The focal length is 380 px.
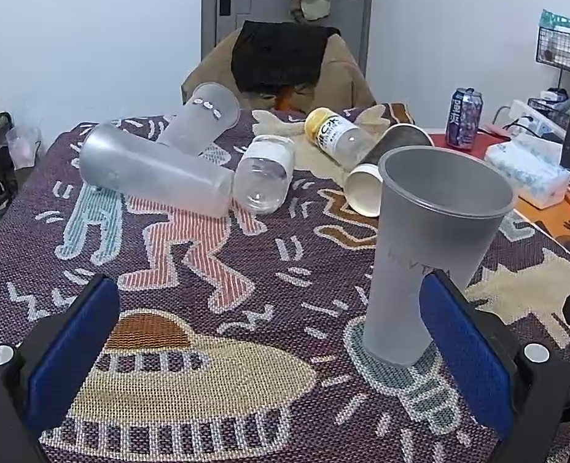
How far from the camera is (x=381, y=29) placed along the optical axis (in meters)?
1.678

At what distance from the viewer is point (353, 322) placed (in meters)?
0.308

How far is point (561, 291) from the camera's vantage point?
328 mm

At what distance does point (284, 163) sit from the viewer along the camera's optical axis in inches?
16.86

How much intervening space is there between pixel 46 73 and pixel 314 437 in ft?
6.261

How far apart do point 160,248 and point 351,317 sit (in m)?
0.199

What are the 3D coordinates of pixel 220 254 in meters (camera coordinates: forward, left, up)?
(0.373, 0.064, -0.024)

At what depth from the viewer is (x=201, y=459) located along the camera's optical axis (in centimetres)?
20.1

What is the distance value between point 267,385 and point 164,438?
0.081 meters

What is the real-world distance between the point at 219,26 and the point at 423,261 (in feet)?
5.725

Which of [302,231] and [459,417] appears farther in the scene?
[302,231]

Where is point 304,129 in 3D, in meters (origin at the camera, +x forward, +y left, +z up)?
(0.613, -0.034, 0.168)

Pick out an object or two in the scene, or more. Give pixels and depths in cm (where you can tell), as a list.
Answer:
- frosted grey plastic cup (427, 255): 19.6 cm
- yellow-capped bottle (339, 136): 53.3 cm
- clear jar (265, 174)

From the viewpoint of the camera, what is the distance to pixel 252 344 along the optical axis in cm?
28.3

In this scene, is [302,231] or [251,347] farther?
[302,231]

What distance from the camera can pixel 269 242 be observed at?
0.396 meters

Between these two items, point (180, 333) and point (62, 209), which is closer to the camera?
point (180, 333)

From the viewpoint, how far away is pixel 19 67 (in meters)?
1.378
